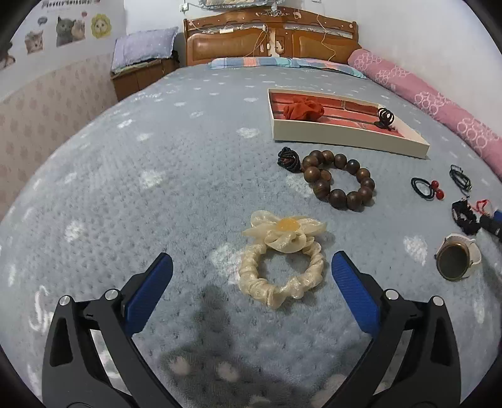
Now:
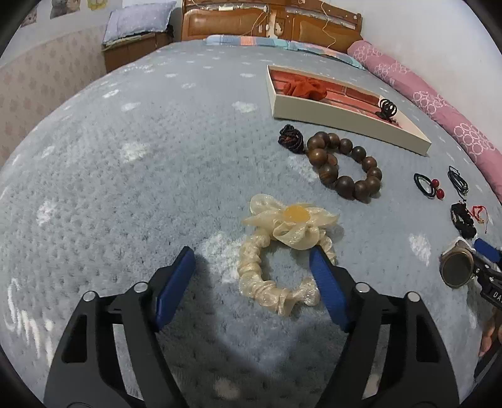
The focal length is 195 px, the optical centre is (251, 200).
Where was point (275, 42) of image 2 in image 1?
[278, 61]
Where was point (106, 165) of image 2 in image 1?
[128, 191]
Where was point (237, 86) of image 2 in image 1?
[241, 112]
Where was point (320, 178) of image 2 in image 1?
[314, 193]
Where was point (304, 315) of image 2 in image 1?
[297, 310]
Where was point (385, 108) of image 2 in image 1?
[383, 117]
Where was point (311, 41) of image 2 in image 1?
[312, 56]
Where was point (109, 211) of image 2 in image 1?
[133, 229]
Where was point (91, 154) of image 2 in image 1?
[112, 181]
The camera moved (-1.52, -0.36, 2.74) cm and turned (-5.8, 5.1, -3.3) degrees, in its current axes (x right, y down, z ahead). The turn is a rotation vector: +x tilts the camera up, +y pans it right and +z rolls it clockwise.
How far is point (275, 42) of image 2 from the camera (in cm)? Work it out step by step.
In image 1: (278, 61)
Lens distortion: too large to triangulate
Depth by eye: about 108.8 cm
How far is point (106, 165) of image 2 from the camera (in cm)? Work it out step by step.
In image 1: (128, 191)
Lens distortion: too large to triangulate
Depth by eye: about 16.4 cm
